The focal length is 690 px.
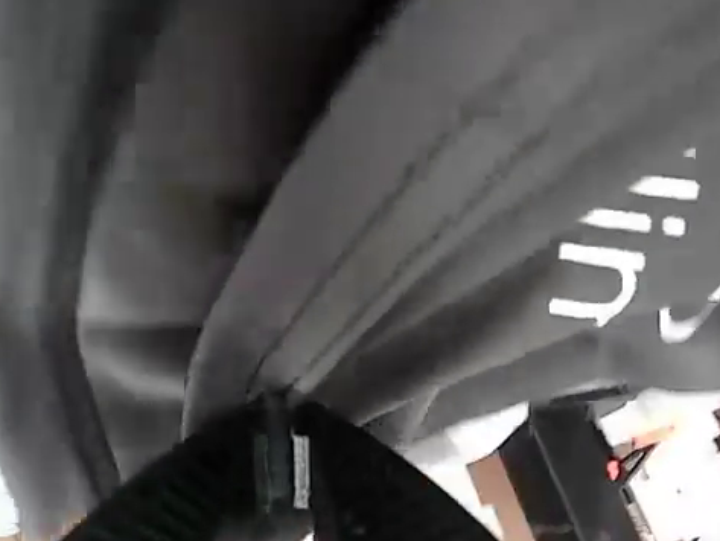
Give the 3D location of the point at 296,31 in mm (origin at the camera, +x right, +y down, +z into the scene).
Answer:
(-7, -25, 74)

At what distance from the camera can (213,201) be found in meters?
0.095

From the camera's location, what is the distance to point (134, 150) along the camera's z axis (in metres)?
0.082

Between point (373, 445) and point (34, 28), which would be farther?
point (373, 445)

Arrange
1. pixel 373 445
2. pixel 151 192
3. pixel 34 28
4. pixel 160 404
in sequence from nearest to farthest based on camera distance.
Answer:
pixel 34 28 → pixel 151 192 → pixel 373 445 → pixel 160 404

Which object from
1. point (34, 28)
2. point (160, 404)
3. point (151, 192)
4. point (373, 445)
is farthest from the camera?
point (160, 404)

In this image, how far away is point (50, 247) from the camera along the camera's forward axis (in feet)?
0.299

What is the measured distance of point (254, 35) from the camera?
0.239ft

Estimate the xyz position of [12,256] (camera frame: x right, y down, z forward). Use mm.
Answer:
(-46, -2, 90)

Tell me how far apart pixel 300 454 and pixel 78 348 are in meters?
0.042

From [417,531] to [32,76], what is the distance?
0.072 metres

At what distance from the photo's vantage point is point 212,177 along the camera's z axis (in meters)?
0.091

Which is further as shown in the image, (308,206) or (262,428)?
(262,428)

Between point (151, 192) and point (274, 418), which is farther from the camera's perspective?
point (274, 418)

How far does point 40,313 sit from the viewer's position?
10.2 centimetres

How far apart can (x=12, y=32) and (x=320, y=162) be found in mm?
39

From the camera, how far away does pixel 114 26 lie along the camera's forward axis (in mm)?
66

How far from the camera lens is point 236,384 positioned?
0.432 ft

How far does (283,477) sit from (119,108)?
0.069 metres

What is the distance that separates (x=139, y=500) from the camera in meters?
0.096

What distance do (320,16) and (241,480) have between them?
0.225 ft

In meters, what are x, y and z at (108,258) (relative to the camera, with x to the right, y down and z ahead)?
(-0.036, -0.002, 0.099)

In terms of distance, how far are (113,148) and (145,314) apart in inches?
1.65
